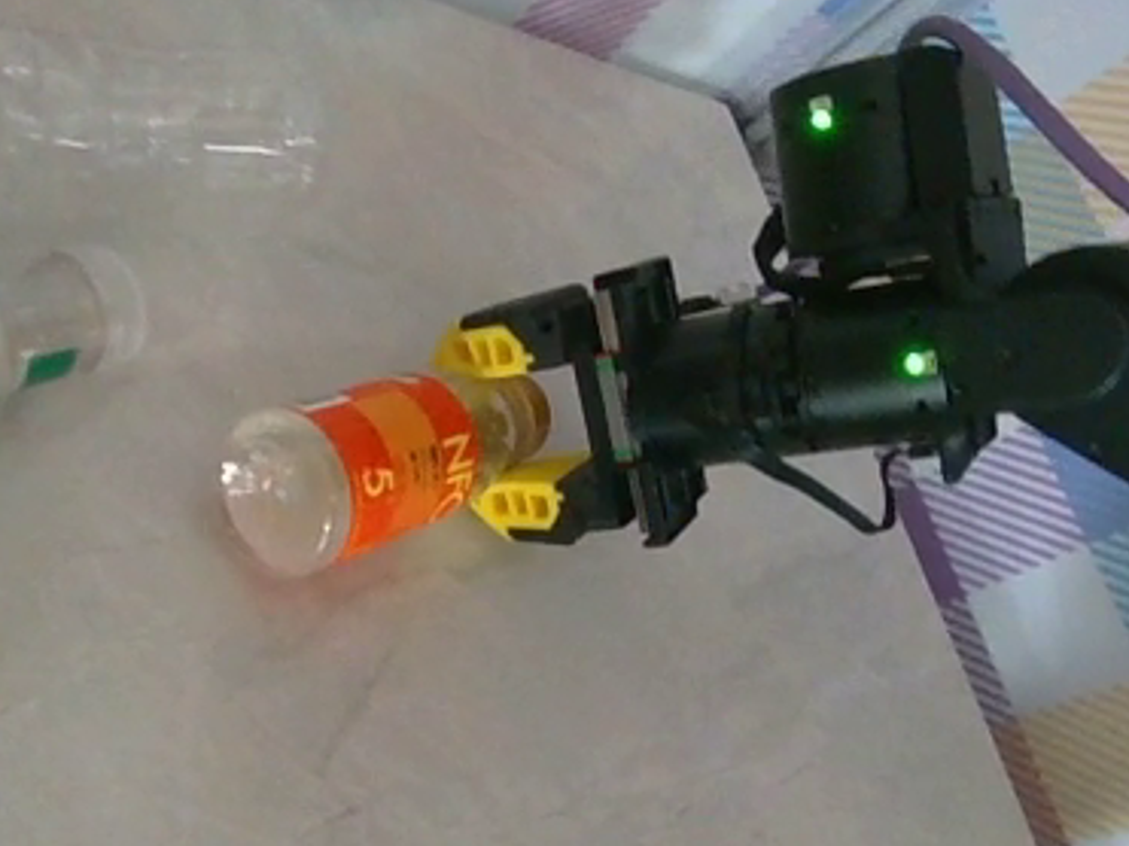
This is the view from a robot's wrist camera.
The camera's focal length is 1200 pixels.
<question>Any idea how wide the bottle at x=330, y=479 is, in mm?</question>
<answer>around 53 millimetres</answer>
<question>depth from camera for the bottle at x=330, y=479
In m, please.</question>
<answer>around 0.389 metres</answer>
